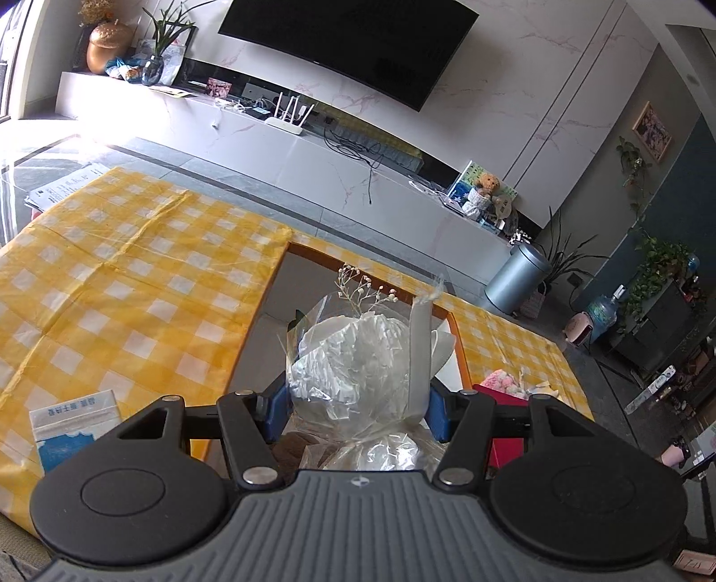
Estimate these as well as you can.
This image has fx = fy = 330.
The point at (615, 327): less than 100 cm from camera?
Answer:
No
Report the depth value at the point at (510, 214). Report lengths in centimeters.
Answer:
About 192.1 cm
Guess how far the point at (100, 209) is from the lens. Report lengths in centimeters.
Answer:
About 38.2 cm
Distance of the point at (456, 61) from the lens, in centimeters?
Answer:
About 141.8 cm
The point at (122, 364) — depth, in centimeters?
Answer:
About 25.9 cm
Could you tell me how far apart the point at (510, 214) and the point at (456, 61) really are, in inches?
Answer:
About 39.4 in
